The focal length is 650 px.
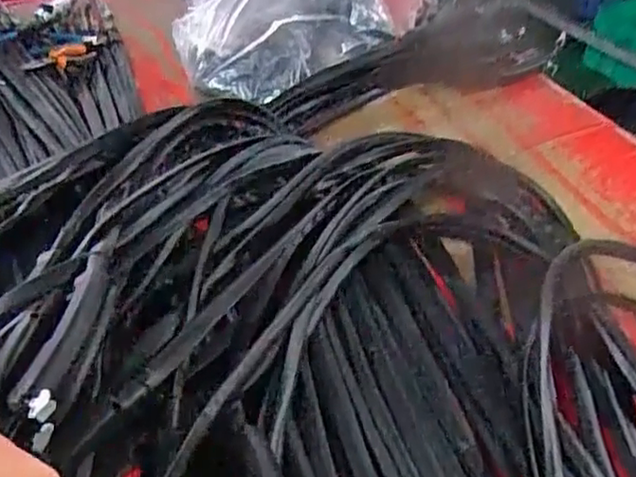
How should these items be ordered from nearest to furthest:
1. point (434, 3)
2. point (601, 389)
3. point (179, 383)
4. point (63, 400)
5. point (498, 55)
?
point (63, 400) → point (179, 383) → point (601, 389) → point (498, 55) → point (434, 3)

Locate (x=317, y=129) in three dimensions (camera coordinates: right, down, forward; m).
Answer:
(-0.004, -0.187, 1.117)

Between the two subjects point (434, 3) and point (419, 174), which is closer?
point (419, 174)

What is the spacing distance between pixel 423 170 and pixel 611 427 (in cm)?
42.2

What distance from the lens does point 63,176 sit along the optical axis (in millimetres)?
884

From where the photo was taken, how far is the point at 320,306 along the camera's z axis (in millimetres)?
793

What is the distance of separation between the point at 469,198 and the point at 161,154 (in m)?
0.441

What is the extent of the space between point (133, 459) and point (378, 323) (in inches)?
13.15

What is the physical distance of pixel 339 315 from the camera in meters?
0.797

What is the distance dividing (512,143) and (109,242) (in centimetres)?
71.0

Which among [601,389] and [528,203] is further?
[528,203]

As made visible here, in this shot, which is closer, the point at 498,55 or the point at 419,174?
the point at 419,174

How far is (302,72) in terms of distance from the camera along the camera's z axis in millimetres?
1185

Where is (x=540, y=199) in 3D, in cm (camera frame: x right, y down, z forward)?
(31.6, -5.6, 97.4)

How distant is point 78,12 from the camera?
4.482ft

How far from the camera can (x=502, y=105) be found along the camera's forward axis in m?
1.229

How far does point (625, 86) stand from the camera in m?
2.553

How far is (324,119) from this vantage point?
3.706 ft

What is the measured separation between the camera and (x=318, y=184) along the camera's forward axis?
91.6cm

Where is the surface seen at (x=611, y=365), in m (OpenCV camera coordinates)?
(0.334, 0.145, 0.792)

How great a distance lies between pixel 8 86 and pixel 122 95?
201 mm

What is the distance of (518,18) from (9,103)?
101.3 centimetres

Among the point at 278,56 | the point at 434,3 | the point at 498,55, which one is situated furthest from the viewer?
the point at 434,3
